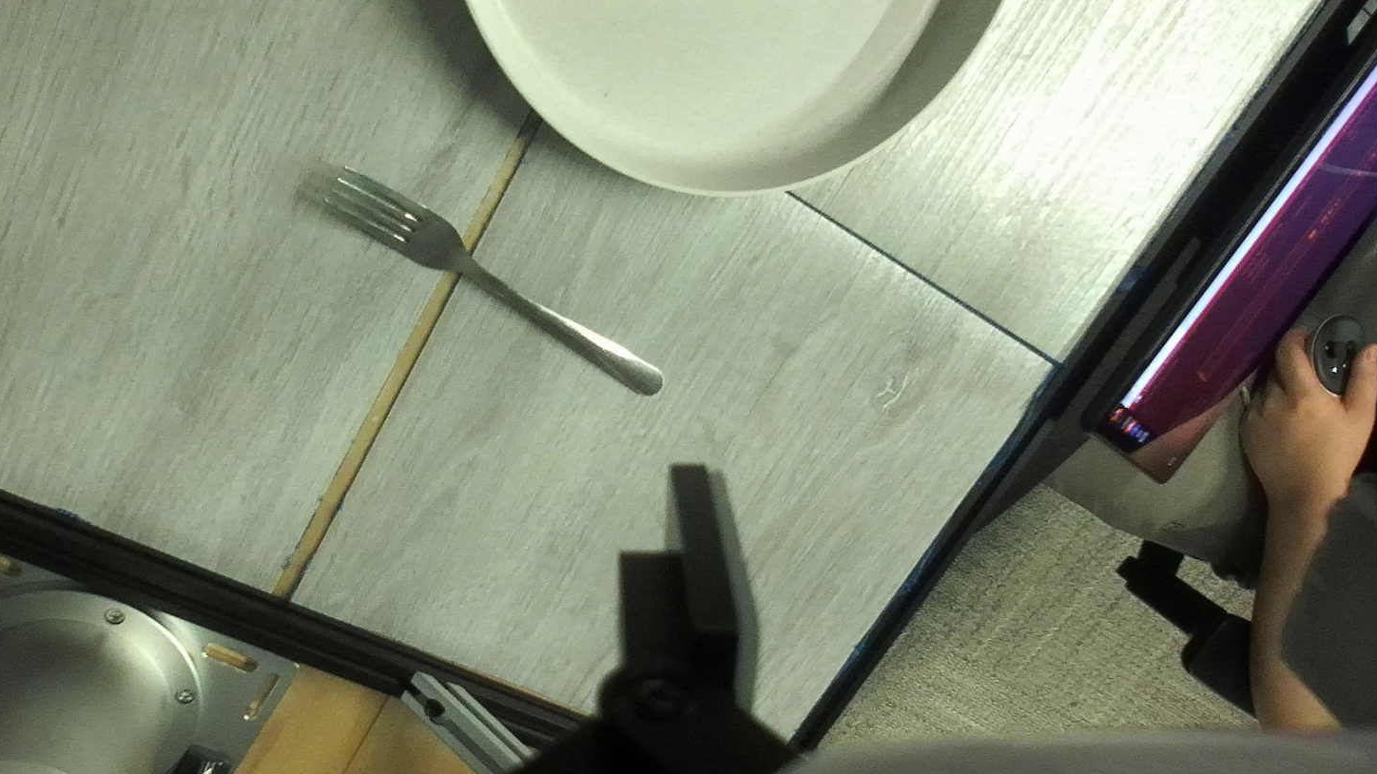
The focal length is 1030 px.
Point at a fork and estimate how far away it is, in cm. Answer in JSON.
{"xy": [397, 222], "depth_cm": 45.6}
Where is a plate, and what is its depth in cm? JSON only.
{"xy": [727, 98], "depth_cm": 45.9}
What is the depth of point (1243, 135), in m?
0.517
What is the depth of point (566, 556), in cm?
54.3
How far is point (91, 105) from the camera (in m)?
0.416
